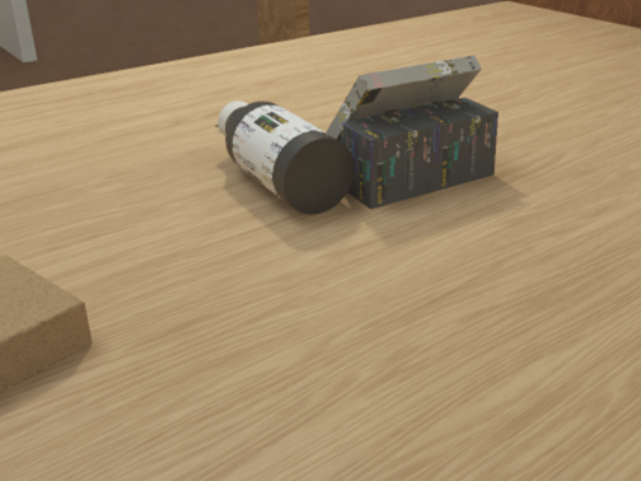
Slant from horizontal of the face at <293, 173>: 89°
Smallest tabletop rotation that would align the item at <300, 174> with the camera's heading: 29°
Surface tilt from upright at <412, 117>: 90°
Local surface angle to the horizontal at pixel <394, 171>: 90°
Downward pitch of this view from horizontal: 29°
